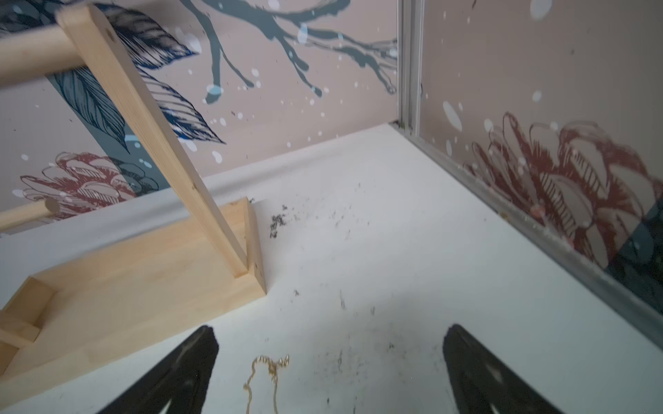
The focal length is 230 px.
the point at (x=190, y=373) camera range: 80 mm.
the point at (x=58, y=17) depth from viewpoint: 118 mm.
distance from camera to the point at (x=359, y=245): 300 mm.
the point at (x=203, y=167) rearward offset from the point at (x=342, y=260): 249 mm.
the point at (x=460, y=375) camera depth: 85 mm.
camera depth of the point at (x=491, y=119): 343 mm.
